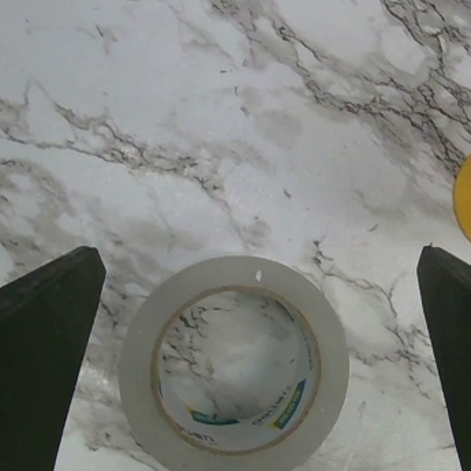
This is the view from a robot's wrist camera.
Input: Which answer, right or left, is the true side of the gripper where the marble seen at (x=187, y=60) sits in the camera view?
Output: left
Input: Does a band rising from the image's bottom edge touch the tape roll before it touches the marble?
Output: yes
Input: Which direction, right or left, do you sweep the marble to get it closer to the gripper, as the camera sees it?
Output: right
